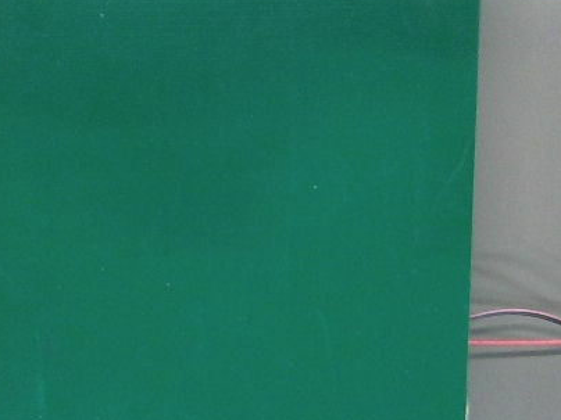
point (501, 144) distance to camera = 27.3 centimeters
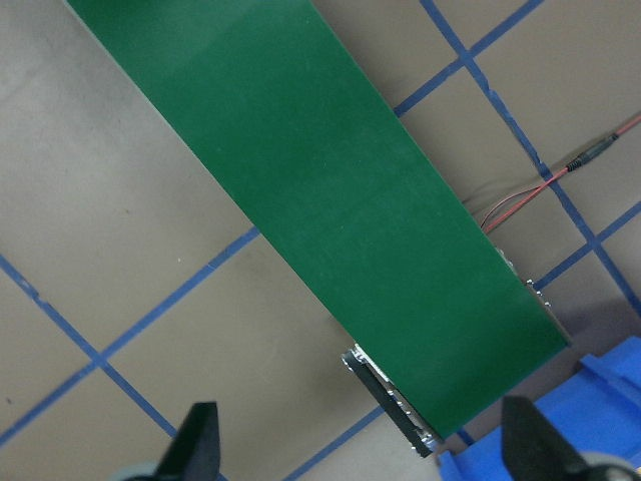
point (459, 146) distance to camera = 46.1 centimeters
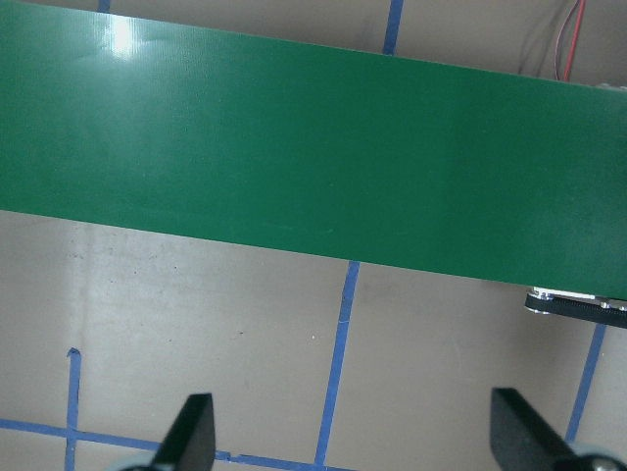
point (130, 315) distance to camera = 42.5 centimeters
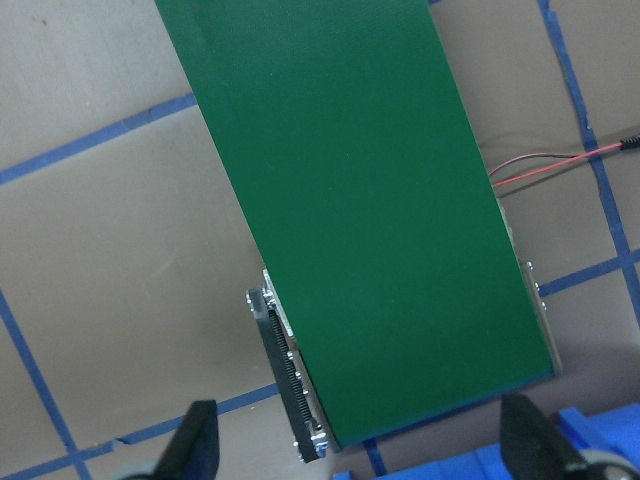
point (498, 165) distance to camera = 35.1 centimeters
